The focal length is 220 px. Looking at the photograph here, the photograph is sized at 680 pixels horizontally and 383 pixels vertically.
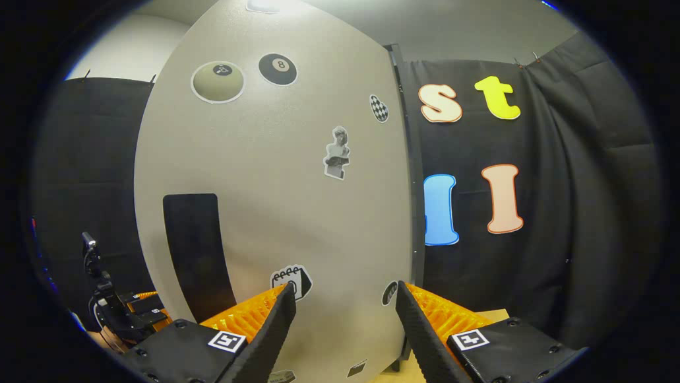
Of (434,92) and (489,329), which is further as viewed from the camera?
(434,92)

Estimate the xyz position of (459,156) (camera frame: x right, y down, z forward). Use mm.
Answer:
(451, -154, 706)

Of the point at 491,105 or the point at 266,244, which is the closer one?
the point at 266,244

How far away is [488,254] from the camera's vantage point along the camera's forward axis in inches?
24.48

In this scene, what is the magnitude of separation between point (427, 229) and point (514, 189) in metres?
0.403

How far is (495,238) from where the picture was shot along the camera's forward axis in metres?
0.619

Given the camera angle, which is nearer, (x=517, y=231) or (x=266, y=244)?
(x=266, y=244)

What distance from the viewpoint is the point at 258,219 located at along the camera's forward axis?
14.6 centimetres

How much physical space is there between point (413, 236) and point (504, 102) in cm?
88.4

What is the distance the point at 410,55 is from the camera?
2.906 ft

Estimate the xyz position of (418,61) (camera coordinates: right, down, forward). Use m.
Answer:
(0.399, -0.769, 0.856)

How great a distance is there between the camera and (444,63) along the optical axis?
2.609ft

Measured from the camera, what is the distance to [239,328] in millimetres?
74

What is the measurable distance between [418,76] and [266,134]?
990mm

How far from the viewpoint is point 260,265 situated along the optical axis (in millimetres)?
143

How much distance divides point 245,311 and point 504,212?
847mm

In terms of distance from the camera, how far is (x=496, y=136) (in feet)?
2.160

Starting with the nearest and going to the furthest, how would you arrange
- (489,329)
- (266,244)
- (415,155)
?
(489,329), (266,244), (415,155)

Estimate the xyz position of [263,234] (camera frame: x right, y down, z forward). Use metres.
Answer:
(-0.057, 0.035, 0.147)

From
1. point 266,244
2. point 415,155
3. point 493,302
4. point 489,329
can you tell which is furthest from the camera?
point 493,302

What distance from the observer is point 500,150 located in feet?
2.124

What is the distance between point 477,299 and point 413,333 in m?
0.830

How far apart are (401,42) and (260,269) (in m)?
1.395
